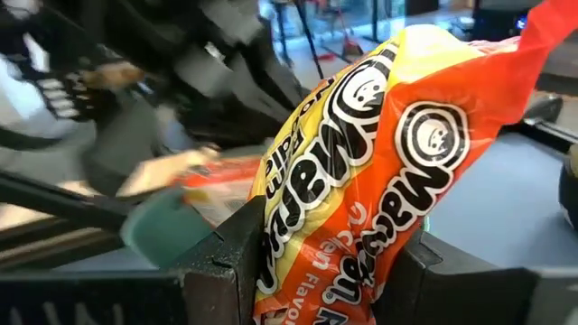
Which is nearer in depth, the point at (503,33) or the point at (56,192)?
the point at (56,192)

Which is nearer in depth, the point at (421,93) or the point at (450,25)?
the point at (421,93)

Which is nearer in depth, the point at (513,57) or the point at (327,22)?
the point at (513,57)

